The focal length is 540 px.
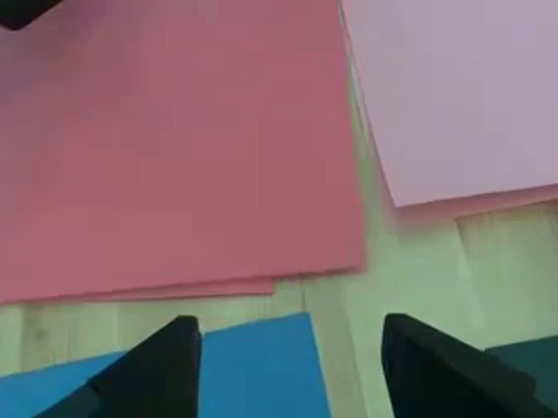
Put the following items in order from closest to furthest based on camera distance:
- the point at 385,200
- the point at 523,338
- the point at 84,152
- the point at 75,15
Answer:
the point at 523,338 < the point at 385,200 < the point at 84,152 < the point at 75,15

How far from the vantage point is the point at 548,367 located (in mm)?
169

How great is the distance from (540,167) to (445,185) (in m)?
0.033

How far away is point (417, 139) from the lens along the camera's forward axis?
21.5 cm

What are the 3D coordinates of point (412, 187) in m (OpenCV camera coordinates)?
(0.049, -0.008, 0.206)

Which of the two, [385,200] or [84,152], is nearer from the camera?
[385,200]

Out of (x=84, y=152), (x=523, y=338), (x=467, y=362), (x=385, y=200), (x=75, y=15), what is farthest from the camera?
(x=75, y=15)

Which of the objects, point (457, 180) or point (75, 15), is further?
point (75, 15)

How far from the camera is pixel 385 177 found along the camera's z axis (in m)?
0.211

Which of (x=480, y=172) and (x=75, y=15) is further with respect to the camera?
(x=75, y=15)

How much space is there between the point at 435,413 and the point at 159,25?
0.802 ft

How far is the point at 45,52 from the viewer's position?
0.938 ft

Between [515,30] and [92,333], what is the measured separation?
0.209 meters

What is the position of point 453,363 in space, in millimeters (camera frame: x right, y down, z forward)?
(26, 23, 81)

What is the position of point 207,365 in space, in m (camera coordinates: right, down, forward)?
(-0.026, 0.057, 0.192)

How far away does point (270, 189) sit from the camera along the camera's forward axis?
0.720 feet

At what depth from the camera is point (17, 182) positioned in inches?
9.80

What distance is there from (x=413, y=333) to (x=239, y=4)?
0.219 m

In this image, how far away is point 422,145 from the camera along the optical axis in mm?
213

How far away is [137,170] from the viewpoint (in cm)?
23.8

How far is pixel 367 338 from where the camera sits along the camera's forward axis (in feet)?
0.605

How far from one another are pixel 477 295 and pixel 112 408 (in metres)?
0.149

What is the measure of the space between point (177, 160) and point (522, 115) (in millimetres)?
138
